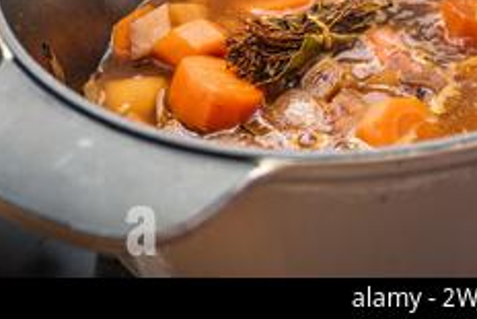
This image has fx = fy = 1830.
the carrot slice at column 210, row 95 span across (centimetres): 3
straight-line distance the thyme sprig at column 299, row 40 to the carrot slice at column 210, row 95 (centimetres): 4
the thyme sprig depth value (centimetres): 68
